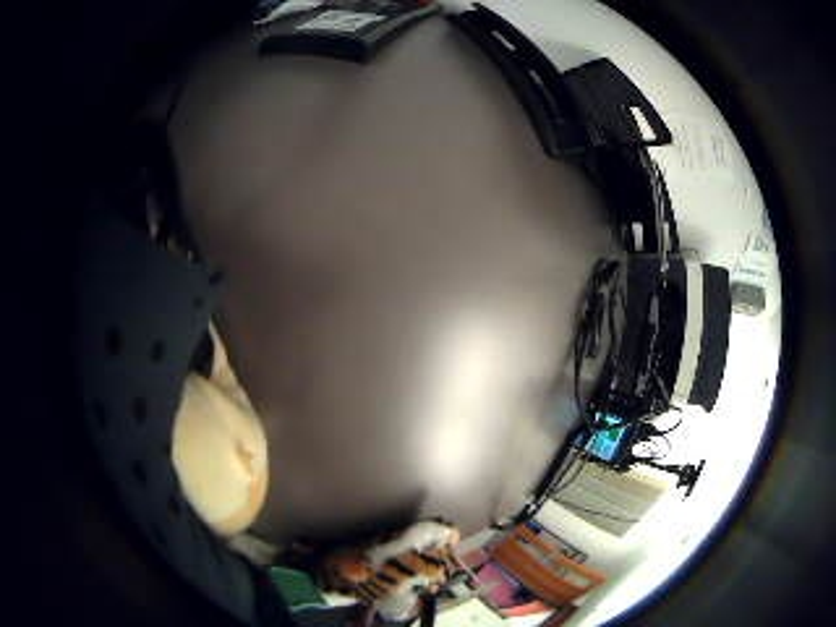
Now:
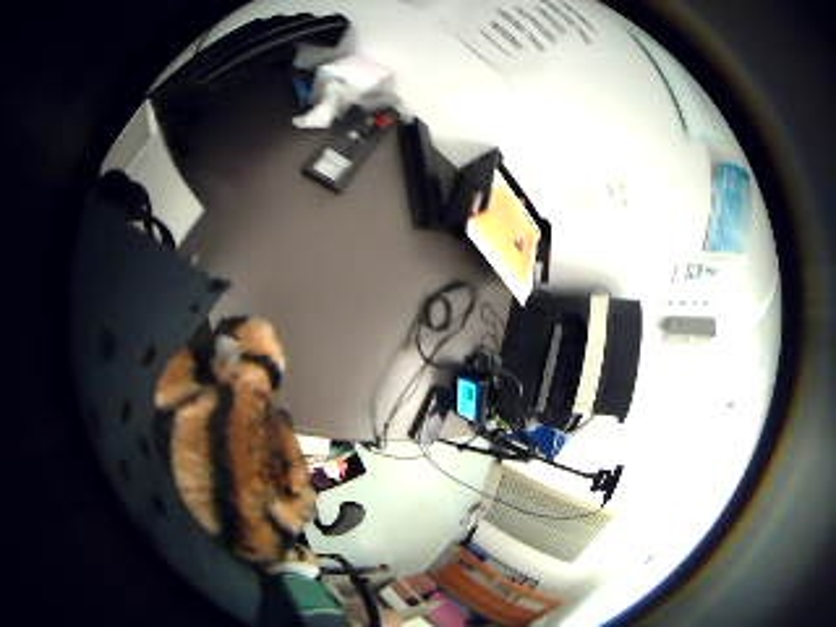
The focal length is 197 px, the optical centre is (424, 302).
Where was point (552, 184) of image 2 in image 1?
out of view
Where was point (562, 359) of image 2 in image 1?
[659, 338]
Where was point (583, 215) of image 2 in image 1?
out of view
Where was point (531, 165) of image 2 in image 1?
out of view
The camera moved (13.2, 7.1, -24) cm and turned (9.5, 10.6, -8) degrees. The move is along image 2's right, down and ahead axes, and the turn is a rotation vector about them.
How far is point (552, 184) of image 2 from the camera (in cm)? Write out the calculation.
Same point in image 1: out of view, so can't triangulate
Estimated depth: about 41.7 cm
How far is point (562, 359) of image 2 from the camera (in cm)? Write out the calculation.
Same point in image 1: (659, 338)
Lens distortion: too large to triangulate
Estimated depth: about 79.1 cm
